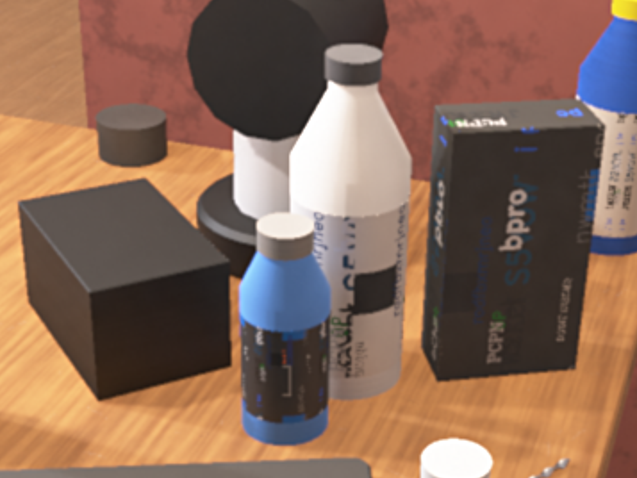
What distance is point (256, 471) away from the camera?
71.1 centimetres

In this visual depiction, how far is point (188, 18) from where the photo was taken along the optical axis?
135.7cm

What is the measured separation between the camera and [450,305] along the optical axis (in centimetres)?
78.8

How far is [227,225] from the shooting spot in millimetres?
915

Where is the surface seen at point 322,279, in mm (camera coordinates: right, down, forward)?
(2, 21, 726)

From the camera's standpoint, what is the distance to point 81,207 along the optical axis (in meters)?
0.849

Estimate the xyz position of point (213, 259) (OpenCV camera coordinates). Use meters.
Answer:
(-0.060, 0.012, 0.791)

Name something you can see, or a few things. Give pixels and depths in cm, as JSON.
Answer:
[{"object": "box", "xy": [125, 286], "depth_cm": 76.5}, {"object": "cap", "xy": [132, 136], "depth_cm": 107.0}]

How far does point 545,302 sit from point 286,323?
0.170 metres

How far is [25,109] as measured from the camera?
2.824 meters

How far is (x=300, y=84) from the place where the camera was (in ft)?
2.795

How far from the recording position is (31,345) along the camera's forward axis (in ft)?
2.769
